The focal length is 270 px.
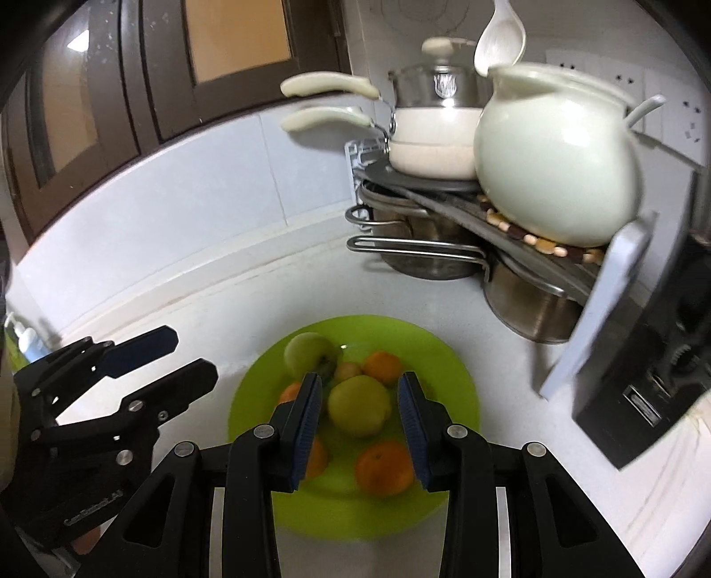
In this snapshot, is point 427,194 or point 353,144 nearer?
point 427,194

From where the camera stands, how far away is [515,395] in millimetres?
217

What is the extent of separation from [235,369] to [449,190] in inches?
11.95

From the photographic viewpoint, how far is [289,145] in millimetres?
362

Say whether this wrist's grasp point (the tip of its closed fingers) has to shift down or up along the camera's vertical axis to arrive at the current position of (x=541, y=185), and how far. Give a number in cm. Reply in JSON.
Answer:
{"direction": "up", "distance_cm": 11.5}

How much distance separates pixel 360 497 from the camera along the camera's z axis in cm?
16.6

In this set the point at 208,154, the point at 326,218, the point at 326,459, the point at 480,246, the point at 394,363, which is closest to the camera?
the point at 326,459

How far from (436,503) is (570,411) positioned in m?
0.157

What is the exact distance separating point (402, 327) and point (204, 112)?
1.495ft

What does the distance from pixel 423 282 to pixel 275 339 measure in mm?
203

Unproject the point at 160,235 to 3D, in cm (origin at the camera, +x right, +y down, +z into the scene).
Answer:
(-32.5, -11.4, 35.0)

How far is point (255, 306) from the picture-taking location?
366mm

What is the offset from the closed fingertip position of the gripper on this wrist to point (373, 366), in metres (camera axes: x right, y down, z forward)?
(0.011, 0.015, 0.101)

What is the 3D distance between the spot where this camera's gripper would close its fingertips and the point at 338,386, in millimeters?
79

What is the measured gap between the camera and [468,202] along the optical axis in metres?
0.238

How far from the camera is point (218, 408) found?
0.807 feet

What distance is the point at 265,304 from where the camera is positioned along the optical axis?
0.364 meters

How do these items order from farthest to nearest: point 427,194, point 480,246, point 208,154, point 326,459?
1. point 208,154
2. point 480,246
3. point 427,194
4. point 326,459

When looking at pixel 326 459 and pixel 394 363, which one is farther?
pixel 394 363

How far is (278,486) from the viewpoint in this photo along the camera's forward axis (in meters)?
0.064

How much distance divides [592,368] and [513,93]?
27.5 centimetres

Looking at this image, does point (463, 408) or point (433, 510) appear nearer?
point (433, 510)

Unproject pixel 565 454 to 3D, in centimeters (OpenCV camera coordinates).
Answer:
(17.7, 12.8, 16.1)

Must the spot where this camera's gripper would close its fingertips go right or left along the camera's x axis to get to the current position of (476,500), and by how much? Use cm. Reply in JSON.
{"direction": "right", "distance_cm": 2.7}

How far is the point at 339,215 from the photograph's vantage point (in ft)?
1.495

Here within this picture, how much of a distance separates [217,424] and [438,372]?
0.725 ft

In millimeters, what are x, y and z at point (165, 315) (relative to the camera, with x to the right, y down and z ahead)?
(-329, 17, 381)
